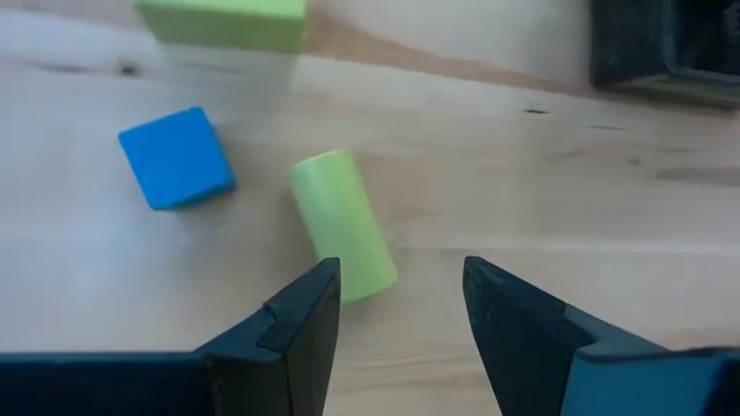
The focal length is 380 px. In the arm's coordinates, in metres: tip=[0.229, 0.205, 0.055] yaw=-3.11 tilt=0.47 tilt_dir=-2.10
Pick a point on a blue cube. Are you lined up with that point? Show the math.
Blue cube: pixel (176, 156)
Where the gripper would land: (369, 263)
Error right in the picture ≈ -0.073 m
Error up in the picture ≈ 0.041 m
Picture right, in the arm's axes = (cos(yaw), sin(yaw)) = (cos(-3.11), sin(-3.11)) = (-1.000, -0.032)
Picture up, in the arm's axes = (-sin(yaw), cos(yaw)) = (0.032, -1.000)
Move = error right · picture right + error up · picture up = -0.073 · (-1.000, -0.032) + 0.041 · (0.032, -1.000) = (0.074, -0.039) m
Goal = tip + move = (0.229, 0.205) + (0.074, -0.039) = (0.303, 0.166) m
Distance to move = √(0.074² + (-0.039)²) = 0.084 m
Lined up (within 0.02 m)? 0.084 ≥ 0.02, so no
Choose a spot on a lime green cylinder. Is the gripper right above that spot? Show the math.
Lime green cylinder: pixel (342, 225)
Where the gripper would land: (369, 263)
Error right in the picture ≈ -0.011 m
Error up in the picture ≈ 0.015 m
Picture right, in the arm's axes = (cos(yaw), sin(yaw)) = (cos(-3.11), sin(-3.11)) = (-1.000, -0.032)
Picture up, in the arm's axes = (-sin(yaw), cos(yaw)) = (0.032, -1.000)
Move = error right · picture right + error up · picture up = -0.011 · (-1.000, -0.032) + 0.015 · (0.032, -1.000) = (0.011, -0.015) m
Goal = tip + move = (0.229, 0.205) + (0.011, -0.015) = (0.240, 0.190) m
Distance to move = √(0.011² + (-0.015)²) = 0.019 m
Lined up (within 0.02 m)? 0.019 < 0.02, so yes
